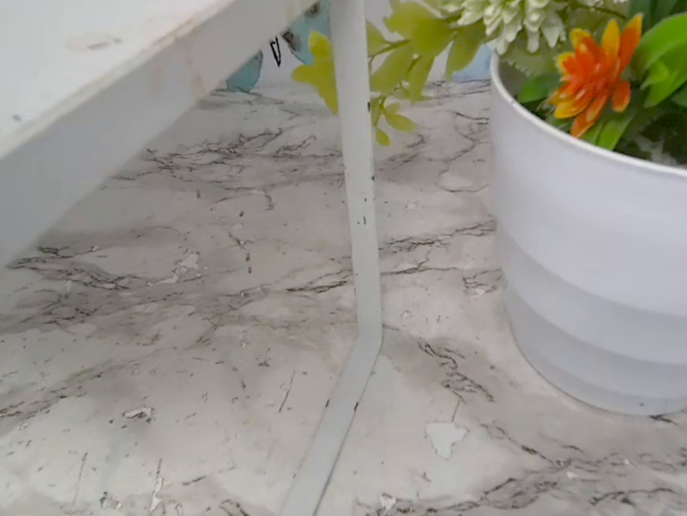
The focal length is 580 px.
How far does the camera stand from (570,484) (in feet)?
0.681

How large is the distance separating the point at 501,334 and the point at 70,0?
0.685ft

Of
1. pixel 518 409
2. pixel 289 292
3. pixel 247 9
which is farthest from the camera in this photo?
pixel 289 292

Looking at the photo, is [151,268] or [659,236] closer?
[659,236]

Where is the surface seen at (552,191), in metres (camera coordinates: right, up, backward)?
(0.064, 0.019, -0.174)

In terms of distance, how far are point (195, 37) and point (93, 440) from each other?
0.600 ft

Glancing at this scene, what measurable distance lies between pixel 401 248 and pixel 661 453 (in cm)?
15.3

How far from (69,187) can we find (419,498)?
6.59 inches

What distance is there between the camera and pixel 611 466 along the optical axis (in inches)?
8.33

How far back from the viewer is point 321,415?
238mm

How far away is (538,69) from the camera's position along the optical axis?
19.6 cm

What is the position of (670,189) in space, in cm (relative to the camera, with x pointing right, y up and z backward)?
(8.6, 1.7, -14.8)

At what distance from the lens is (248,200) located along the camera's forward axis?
359 mm

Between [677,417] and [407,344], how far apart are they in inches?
4.43

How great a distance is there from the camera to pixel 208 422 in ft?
0.786

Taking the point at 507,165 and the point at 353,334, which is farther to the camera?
the point at 353,334

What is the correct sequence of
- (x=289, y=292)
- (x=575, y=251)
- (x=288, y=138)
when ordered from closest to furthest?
(x=575, y=251) < (x=289, y=292) < (x=288, y=138)

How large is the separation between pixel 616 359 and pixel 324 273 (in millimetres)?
151

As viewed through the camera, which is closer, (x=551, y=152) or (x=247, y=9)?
(x=247, y=9)

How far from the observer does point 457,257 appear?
1.002ft

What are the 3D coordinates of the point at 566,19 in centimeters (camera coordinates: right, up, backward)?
(7.5, 7.4, -19.0)

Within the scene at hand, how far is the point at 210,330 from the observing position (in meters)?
0.278

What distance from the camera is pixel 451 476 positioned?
0.213m
